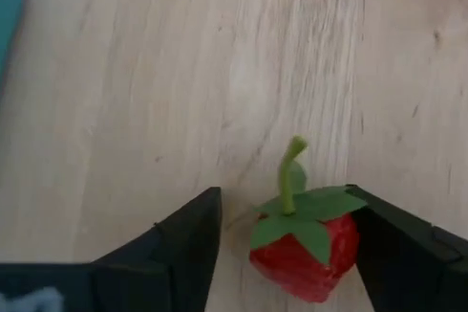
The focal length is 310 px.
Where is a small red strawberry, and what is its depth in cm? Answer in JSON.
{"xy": [304, 241], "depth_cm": 7.9}
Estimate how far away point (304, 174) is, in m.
0.106
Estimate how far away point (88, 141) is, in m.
0.107
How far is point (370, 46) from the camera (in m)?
0.113
